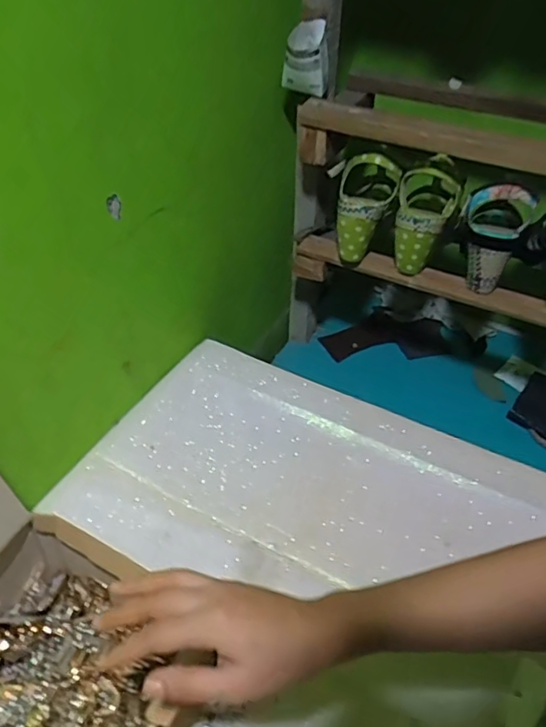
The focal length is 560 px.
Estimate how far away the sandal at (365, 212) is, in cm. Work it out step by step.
Edges: (377, 152), (348, 264)
True span ≈ 15.9 cm
Span in pixels = √((377 − 348)² + (264 − 152)²) = 116 px
Depth = focal length × true span / span in pixels = 560 × 15.9 / 116 = 76.8 cm
